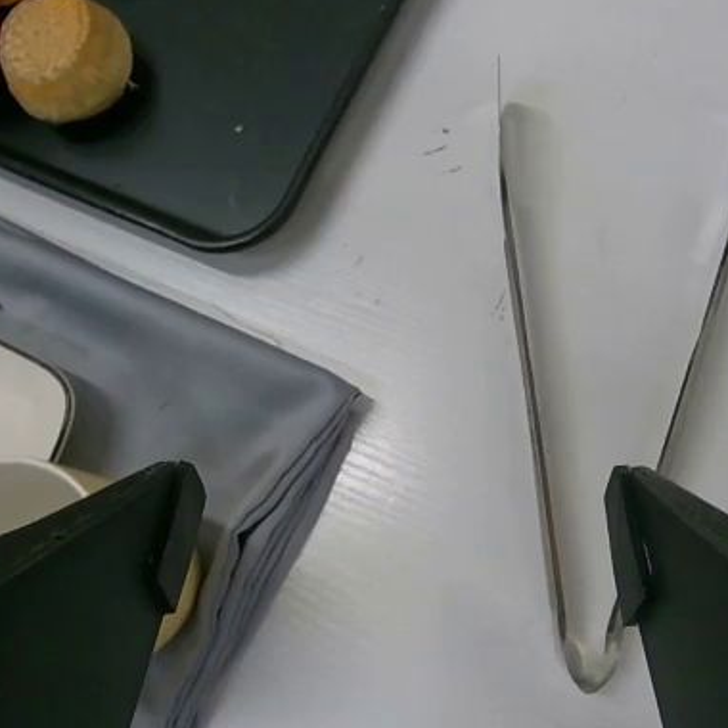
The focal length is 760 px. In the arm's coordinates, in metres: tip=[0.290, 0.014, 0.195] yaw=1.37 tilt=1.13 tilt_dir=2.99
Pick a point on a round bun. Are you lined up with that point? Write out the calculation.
Round bun: at (64, 46)
Where the gripper would land if lowered straight down: (461, 535)
Offset right in the picture ≈ -0.188 m
Offset up in the picture ≈ 0.229 m
Picture right, in the arm's axes = (cos(yaw), sin(yaw)) = (cos(1.37), sin(1.37)) = (0.199, 0.980)
Picture up, in the arm's axes = (-sin(yaw), cos(yaw)) = (-0.980, 0.199)
Move = offset right × picture right + offset up × picture up = -0.188 × (0.199, 0.980) + 0.229 × (-0.980, 0.199) = (-0.262, -0.139) m
Target = tip + move = (0.290, 0.014) + (-0.262, -0.139) = (0.028, -0.125) m
Distance to move = √((-0.262)² + (-0.139)²) = 0.297 m
Lined up (within 0.02 m)? 0.297 ≥ 0.02, so no
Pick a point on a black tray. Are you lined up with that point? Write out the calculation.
Black tray: at (255, 27)
Where the gripper would land if lowered straight down: (461, 535)
Offset right in the picture ≈ -0.108 m
Offset up in the picture ≈ 0.263 m
Picture right, in the arm's axes = (cos(yaw), sin(yaw)) = (cos(1.37), sin(1.37)) = (0.199, 0.980)
Picture up, in the arm's axes = (-sin(yaw), cos(yaw)) = (-0.980, 0.199)
Move = offset right × picture right + offset up × picture up = -0.108 × (0.199, 0.980) + 0.263 × (-0.980, 0.199) = (-0.279, -0.054) m
Target = tip + move = (0.290, 0.014) + (-0.279, -0.054) = (0.011, -0.040) m
Distance to move = √((-0.279)² + (-0.054)²) = 0.284 m
Lined up (within 0.02 m)? 0.284 ≥ 0.02, so no
